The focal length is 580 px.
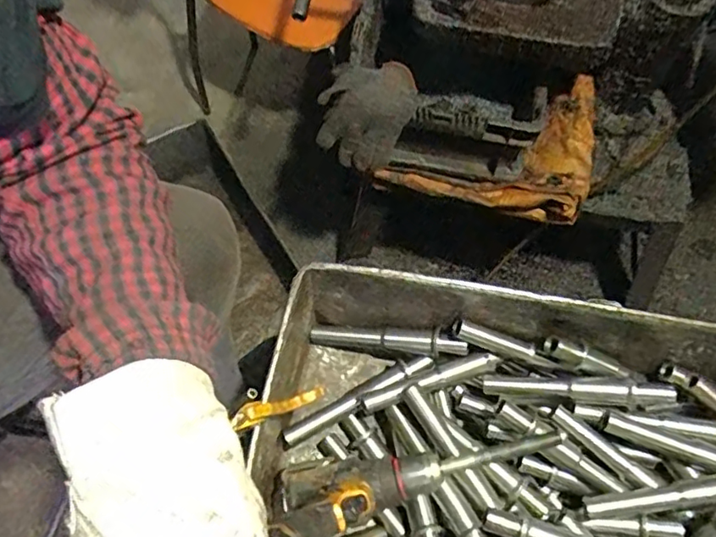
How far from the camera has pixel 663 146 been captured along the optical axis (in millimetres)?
1051

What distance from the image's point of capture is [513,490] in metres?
0.59

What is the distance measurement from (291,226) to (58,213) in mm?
1184

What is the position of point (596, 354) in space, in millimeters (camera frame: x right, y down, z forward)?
(257, 93, 626)

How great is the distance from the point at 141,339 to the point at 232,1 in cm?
109.5

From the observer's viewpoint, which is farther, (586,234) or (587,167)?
(586,234)

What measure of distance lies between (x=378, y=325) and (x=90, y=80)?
1.313 ft

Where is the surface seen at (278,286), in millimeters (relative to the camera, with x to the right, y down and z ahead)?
(-189, 43, 1376)

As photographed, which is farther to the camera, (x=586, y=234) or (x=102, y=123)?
(x=586, y=234)

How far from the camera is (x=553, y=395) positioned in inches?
24.52

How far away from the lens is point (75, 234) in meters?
0.35

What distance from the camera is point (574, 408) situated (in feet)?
2.01

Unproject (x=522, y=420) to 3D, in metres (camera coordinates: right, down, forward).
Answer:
(0.166, 0.153, 0.586)

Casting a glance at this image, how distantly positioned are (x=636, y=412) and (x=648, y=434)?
0.03m

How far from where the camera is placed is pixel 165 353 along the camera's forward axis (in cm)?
32.4

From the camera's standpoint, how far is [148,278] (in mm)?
355

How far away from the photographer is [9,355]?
458mm

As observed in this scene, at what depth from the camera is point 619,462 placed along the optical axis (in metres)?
0.59

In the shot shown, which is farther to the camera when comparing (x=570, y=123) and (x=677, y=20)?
(x=570, y=123)

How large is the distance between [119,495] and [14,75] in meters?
0.23

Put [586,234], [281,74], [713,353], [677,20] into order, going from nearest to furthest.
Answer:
[713,353], [677,20], [586,234], [281,74]

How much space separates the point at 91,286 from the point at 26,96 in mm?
112

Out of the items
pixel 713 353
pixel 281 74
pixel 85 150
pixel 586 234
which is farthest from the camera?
pixel 281 74
